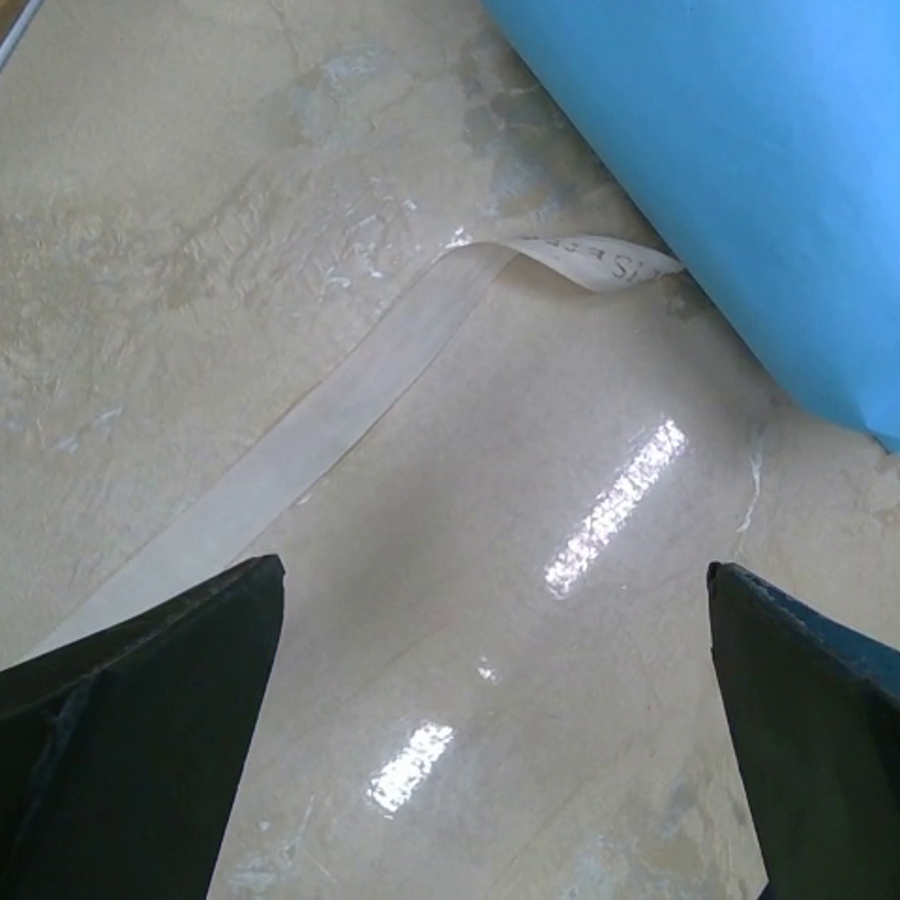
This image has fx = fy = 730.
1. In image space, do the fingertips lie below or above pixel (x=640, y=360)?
below
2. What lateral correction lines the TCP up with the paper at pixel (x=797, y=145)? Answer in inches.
3.4 in to the right
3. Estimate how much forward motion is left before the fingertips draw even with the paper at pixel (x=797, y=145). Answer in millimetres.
about 128 mm
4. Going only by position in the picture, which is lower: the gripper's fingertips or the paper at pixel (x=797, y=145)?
the gripper's fingertips
